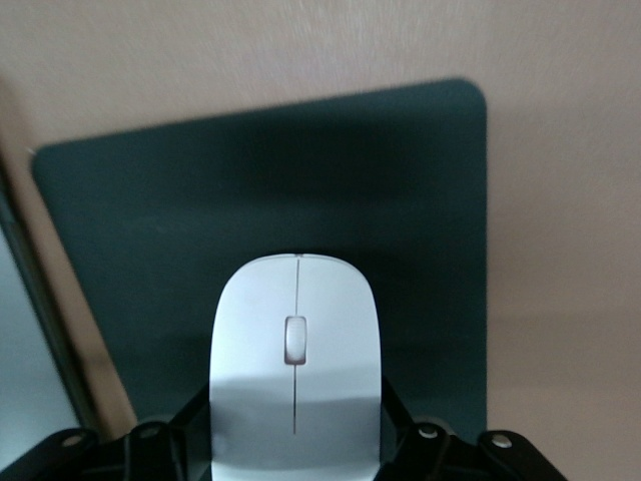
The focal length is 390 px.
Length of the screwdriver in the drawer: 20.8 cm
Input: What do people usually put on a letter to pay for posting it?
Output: A postage stamp
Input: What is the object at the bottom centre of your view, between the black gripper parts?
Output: It's a white computer mouse with a scroll wheel.
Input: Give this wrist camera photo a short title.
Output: White mouse on a dark mat
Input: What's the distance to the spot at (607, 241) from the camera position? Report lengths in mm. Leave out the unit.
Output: 146
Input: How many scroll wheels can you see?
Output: Just one
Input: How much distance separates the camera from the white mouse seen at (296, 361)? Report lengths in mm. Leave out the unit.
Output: 132
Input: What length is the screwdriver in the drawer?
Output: 20.8 cm
